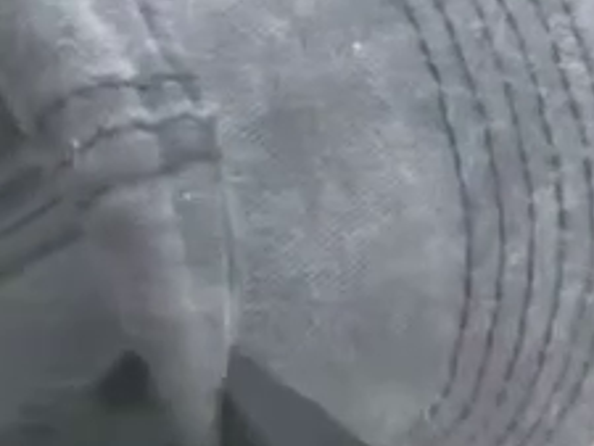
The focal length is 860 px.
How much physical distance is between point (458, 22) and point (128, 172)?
5.6 centimetres

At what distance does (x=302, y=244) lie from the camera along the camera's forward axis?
0.11 metres

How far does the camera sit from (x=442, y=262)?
12.5 cm

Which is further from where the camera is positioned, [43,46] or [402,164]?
[402,164]

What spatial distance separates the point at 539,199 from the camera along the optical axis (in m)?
0.13

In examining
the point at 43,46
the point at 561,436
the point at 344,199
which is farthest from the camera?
the point at 561,436

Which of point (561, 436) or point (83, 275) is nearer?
point (83, 275)

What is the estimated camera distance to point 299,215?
11.3cm

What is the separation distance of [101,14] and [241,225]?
0.03m

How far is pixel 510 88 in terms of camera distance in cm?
12.9

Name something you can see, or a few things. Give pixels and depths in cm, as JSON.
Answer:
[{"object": "brim", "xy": [513, 135], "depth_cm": 13.0}]

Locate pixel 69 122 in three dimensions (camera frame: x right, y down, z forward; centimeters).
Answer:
(-2.5, -1.1, 9.1)

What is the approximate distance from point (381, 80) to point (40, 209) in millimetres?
50

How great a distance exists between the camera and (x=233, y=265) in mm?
105

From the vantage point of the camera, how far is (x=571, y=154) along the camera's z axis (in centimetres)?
13.4

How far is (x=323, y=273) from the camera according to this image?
4.52 inches

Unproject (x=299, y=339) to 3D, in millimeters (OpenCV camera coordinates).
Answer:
(0, 15, 113)

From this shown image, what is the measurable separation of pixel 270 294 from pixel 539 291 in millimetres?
45
